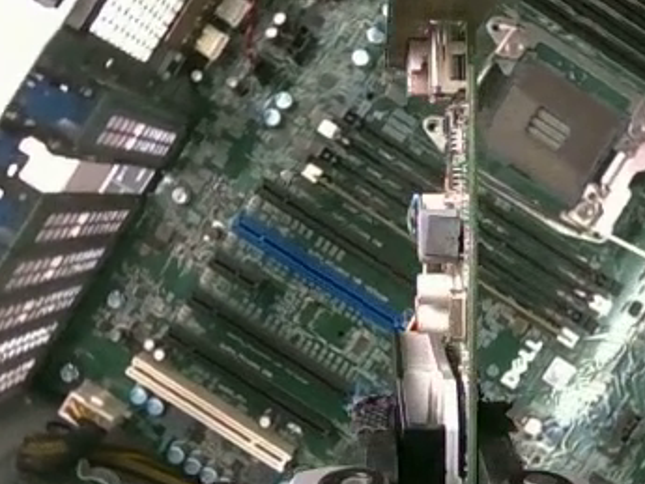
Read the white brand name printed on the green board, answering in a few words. DELL
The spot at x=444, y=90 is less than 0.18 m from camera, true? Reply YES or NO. YES
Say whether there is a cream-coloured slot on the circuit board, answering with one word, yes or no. Yes
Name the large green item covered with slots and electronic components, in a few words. a computer motherboard
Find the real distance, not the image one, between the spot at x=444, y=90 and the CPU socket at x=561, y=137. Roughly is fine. They're about 0.21 m apart.
